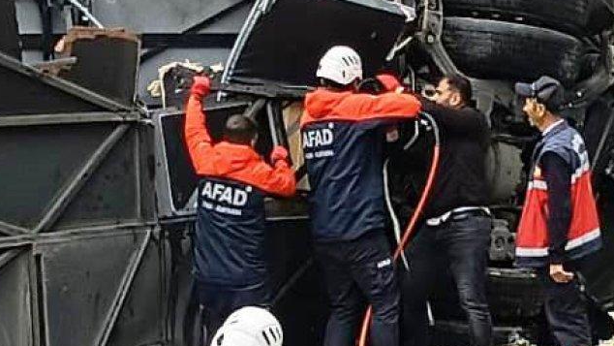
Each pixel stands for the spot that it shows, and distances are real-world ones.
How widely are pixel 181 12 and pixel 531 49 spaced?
84.7 inches

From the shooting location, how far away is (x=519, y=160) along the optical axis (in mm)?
7828

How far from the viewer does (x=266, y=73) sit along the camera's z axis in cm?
682

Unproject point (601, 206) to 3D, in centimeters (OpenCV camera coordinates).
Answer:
(192, 22, 812)

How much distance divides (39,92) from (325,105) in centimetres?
142

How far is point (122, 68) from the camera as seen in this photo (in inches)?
257

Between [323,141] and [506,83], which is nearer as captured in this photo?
[323,141]

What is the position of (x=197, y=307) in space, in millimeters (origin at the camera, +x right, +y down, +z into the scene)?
(-589, 722, 6800)

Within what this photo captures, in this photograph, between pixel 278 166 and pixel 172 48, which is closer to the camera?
pixel 278 166

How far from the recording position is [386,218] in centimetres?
661

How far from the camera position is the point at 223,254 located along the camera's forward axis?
6.44 meters

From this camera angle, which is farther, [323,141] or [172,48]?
[172,48]

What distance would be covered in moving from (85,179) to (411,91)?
193 centimetres

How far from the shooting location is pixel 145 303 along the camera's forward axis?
6.64 m

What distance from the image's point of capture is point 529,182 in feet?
22.4

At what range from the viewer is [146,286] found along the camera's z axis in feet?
21.8

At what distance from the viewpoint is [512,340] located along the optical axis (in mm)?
7831

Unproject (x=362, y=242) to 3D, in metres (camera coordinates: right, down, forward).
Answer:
(0.28, 0.36, 6.42)

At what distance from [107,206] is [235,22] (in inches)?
76.6

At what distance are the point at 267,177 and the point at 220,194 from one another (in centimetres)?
25

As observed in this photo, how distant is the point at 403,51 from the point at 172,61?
1456mm
